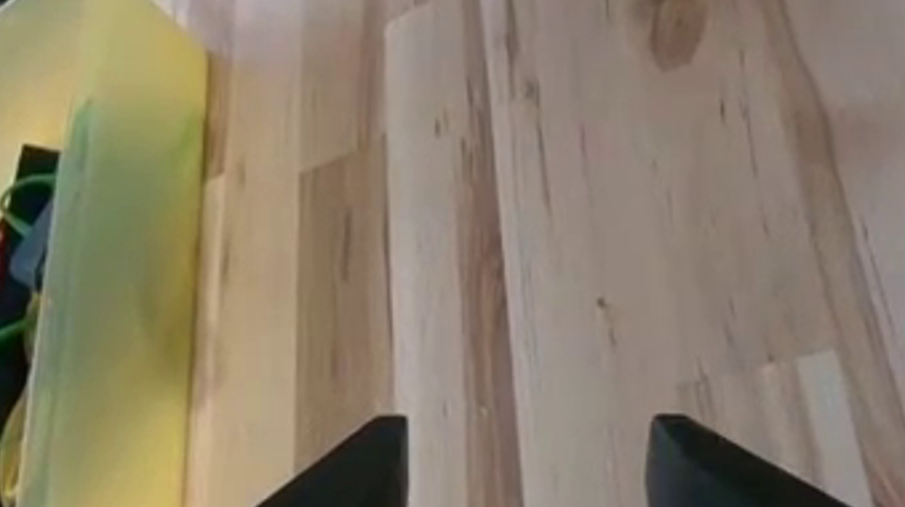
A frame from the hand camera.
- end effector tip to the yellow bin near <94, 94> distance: 11.4 inches
